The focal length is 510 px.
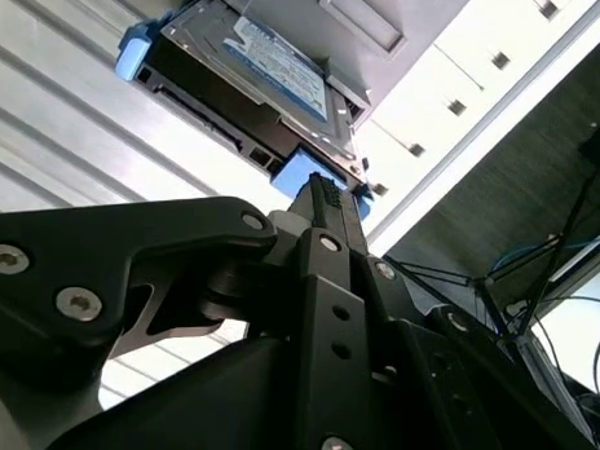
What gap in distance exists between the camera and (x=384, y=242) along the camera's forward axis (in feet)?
1.347

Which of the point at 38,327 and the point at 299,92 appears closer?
the point at 38,327

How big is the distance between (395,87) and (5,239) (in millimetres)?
311

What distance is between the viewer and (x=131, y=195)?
390mm

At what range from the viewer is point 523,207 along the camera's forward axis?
1331 mm

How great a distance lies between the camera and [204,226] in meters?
0.101

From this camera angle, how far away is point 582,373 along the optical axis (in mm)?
1431

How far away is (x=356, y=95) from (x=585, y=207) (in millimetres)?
1213

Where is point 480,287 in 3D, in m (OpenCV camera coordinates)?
(0.455, 0.159, 1.296)

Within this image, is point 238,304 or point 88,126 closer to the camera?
point 238,304

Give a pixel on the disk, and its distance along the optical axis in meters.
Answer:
(251, 65), 0.226 meters

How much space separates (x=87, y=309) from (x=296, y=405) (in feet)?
0.108

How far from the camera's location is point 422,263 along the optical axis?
1.411 metres

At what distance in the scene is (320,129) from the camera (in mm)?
224

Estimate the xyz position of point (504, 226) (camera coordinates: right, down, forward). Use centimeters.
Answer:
(54.1, 0.6, 136.1)

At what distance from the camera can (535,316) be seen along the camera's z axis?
133.6 centimetres

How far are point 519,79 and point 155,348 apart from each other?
37.0 cm

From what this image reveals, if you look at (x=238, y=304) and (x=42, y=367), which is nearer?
(x=42, y=367)
